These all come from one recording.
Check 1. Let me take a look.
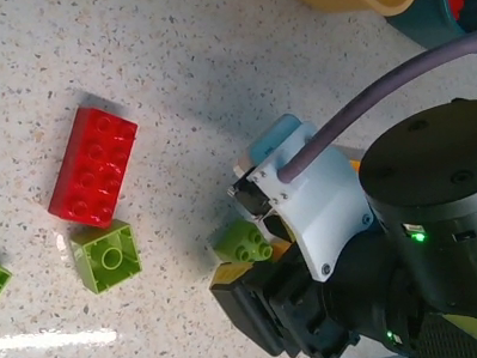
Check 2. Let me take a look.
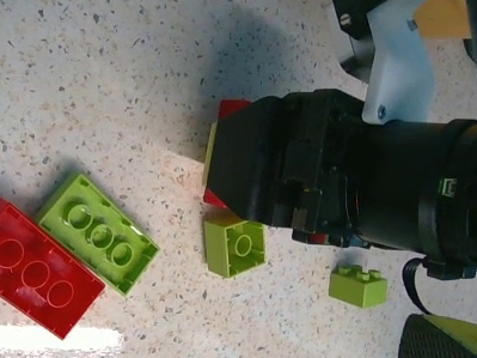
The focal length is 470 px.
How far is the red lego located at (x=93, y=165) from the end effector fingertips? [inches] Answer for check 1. 7.0
